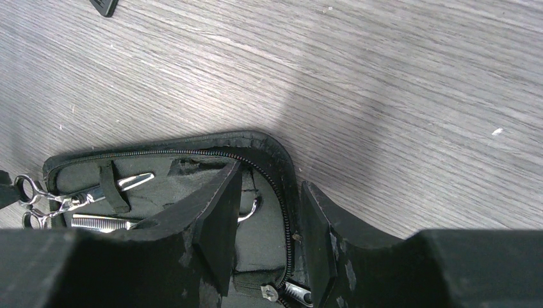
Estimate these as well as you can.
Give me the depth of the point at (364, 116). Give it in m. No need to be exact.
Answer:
roughly 0.14 m
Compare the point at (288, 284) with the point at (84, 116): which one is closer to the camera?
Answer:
the point at (288, 284)
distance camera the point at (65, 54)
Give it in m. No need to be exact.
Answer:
roughly 0.19 m
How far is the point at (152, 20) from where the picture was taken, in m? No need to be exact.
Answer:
roughly 0.16 m
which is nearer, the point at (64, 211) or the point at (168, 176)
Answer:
the point at (168, 176)
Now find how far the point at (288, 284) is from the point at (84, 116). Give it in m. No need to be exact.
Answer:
roughly 0.19 m
